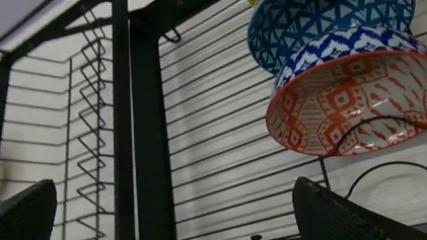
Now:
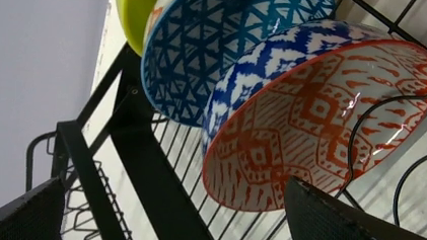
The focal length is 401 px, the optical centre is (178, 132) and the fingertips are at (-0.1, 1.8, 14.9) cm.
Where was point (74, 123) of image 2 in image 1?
out of view
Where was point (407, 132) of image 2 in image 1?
[387, 144]
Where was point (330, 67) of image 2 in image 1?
[372, 76]
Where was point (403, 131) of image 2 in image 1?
[385, 142]
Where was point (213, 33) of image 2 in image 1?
[301, 2]
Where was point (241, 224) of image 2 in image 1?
[193, 138]
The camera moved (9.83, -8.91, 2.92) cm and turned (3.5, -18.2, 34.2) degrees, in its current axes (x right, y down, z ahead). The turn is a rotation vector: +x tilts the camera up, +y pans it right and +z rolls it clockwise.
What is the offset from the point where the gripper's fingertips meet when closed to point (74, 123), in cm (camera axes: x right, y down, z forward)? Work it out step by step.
Same point in image 1: out of view, so can't triangulate
Depth ≈ 36.9 cm
Right of the camera = (x − centre x) × depth / focal length = (74 − 178) × 36.9 / 401 = -9.6 cm
Down from the camera = (y − centre y) × depth / focal length = (123 − 132) × 36.9 / 401 = -0.8 cm
Offset = (right, down, depth) − fingertips = (-9.6, -0.8, 36.9) − (-0.1, 1.8, 14.9) = (-9.5, -2.6, 22.0) cm
Between the fingers? no
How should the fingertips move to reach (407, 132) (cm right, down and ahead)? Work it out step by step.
Same point in image 1: (387, 144)
Lens distortion: small
With the camera's turn undone = (387, 144) rotated by (-3.5, 18.2, -34.2) degrees = (545, -19)
Shift in y = -19 − 132 = -151 px
Pixels from centre = -19 − 132 = -151 px
Depth = (focal length × move down − pixels from centre × move ahead) / shift = (401 × (-8.91) − (-151) × 2.92) / (-151) = (-3572.91 − (-440.92)) / (-151) = -3131.99 / (-151) = 20.7 cm
Right of the camera ≈ 12.0 cm
Down from the camera ≈ 0.0 cm
Offset = (right, down, depth) − fingertips = (12.0, 0.0, 20.7) − (-0.1, 1.8, 14.9) = (12.1, -1.8, 5.8) cm
Between the fingers? no
